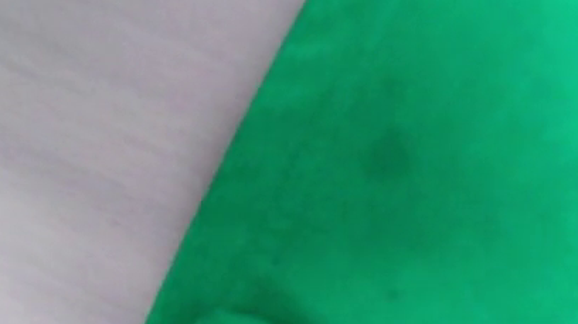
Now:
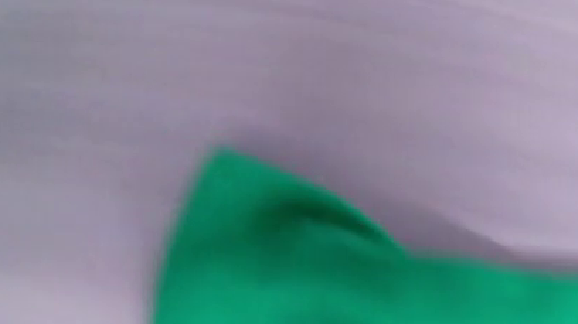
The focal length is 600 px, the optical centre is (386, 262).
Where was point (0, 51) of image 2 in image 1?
out of view
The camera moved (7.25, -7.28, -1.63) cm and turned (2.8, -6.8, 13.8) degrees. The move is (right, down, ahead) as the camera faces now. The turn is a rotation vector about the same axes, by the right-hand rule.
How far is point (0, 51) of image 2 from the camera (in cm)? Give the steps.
Match in image 1: out of view, so can't triangulate
Depth ≈ 14.6 cm
